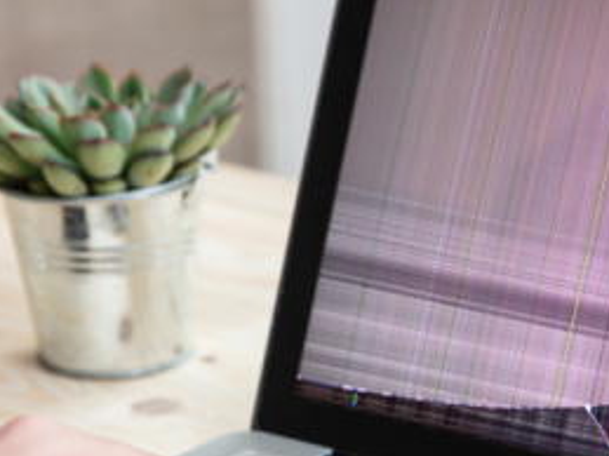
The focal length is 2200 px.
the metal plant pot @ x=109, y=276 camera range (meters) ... 0.945
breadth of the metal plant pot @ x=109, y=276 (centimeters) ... 8.4
